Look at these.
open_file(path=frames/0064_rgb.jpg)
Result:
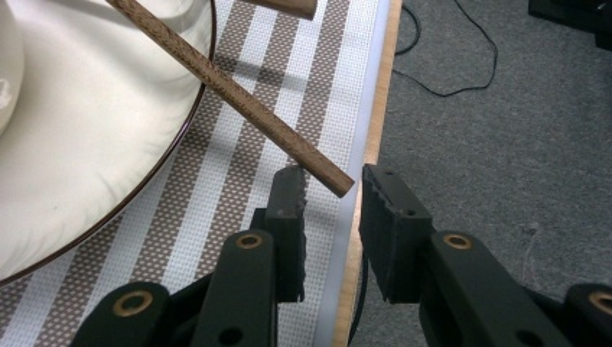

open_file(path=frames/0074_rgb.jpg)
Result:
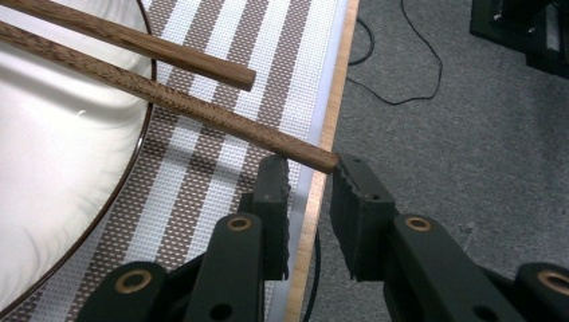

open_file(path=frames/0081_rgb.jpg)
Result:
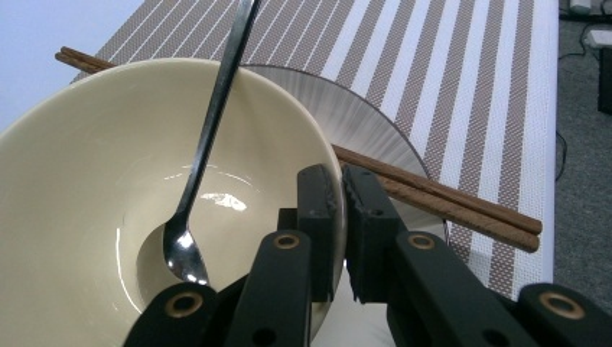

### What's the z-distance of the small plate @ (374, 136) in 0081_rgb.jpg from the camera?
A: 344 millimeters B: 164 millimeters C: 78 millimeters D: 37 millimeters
B: 164 millimeters

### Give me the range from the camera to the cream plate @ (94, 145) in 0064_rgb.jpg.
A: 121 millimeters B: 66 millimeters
A: 121 millimeters

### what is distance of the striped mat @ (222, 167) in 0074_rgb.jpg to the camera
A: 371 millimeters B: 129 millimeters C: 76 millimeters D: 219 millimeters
B: 129 millimeters

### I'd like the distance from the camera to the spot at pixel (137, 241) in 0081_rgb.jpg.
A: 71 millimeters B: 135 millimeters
B: 135 millimeters

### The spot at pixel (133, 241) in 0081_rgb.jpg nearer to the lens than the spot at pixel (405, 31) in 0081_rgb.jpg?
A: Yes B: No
A: Yes

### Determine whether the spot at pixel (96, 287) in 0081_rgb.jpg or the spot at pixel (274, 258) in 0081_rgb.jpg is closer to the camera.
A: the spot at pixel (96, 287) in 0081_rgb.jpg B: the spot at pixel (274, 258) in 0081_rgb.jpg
B: the spot at pixel (274, 258) in 0081_rgb.jpg

